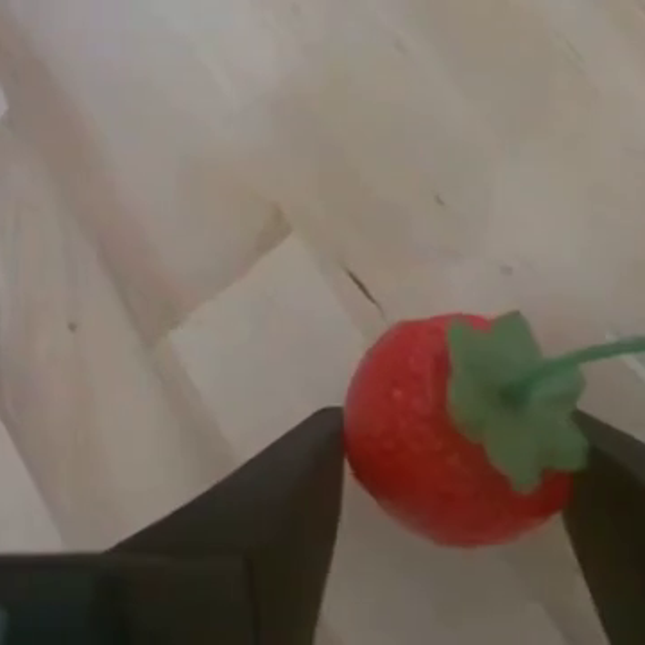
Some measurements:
Lateral shift needed to align the end effector with the leafy cap @ (550, 439) (cm)? Roughly 1.2 cm right for the leafy cap @ (550, 439).
From the tips of the fingers, how far is it to the red strawberry @ (432, 439) (cm)? Estimated at 2.4 cm.
